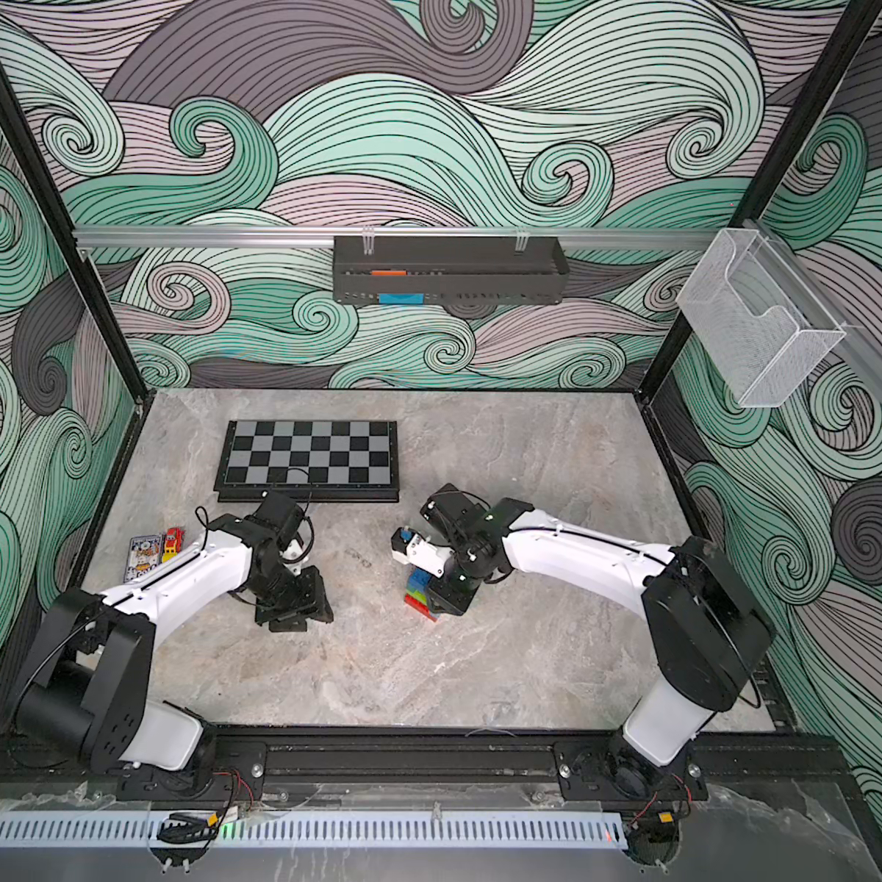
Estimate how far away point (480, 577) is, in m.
0.737
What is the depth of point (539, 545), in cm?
58.9
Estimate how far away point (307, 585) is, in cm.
77.3
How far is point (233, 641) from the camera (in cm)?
87.0
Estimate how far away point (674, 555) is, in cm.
49.7
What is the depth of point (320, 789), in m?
0.734
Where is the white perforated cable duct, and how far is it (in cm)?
(253, 827), 71.0 cm
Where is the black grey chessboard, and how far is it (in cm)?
(330, 461), 106.2 cm
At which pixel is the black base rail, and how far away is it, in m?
(772, 757), 0.777 m
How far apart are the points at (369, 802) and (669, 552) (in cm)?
53.5
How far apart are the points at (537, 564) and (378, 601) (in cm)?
38.4
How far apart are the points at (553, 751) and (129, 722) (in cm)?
60.0
